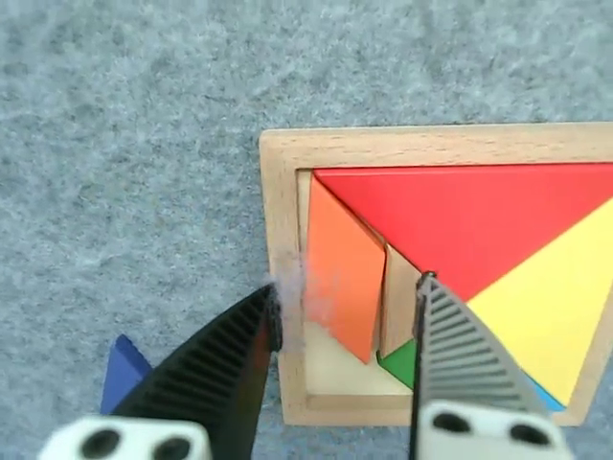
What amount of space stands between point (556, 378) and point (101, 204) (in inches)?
6.70

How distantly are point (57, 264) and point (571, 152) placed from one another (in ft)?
0.548

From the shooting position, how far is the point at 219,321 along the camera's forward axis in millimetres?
109

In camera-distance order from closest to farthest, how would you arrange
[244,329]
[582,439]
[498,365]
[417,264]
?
[498,365] → [244,329] → [417,264] → [582,439]

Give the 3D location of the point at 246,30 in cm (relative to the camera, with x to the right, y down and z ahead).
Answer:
(-1.6, -5.4, 11.7)

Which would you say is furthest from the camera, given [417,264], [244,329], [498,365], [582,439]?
[582,439]

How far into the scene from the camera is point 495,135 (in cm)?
11.8

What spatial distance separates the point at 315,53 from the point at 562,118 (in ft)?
0.239

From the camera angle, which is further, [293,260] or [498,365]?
[293,260]

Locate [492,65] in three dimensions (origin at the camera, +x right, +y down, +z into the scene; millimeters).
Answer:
(51, -45, 119)

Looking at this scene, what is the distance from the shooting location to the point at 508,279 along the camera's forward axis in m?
0.139

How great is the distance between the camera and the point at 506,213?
128mm

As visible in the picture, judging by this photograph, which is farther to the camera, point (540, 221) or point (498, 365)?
point (540, 221)

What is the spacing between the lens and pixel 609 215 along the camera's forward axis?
12.8cm

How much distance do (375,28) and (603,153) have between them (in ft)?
0.235

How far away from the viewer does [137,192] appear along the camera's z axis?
0.139 meters

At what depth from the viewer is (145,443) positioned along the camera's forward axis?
0.071 metres

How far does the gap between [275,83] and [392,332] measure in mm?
90

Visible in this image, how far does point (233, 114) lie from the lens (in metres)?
0.127

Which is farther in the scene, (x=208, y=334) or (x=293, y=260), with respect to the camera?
(x=293, y=260)

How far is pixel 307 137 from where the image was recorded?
0.121 meters

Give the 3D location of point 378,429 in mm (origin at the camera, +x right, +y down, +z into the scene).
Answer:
(31, 85, 186)

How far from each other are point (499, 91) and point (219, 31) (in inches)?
3.11
